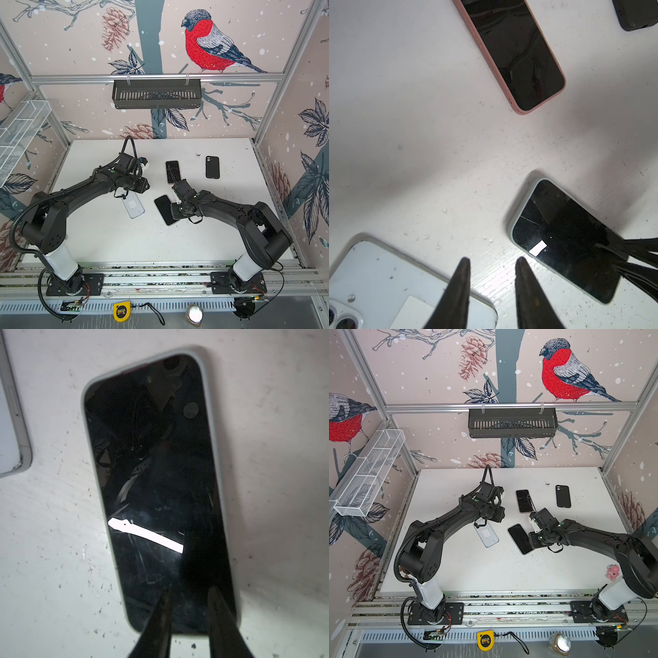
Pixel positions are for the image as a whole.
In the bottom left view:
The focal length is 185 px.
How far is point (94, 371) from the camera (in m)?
0.114
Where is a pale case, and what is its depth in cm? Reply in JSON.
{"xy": [155, 472], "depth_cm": 10.4}
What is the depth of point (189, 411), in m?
0.096
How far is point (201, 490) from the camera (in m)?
0.099
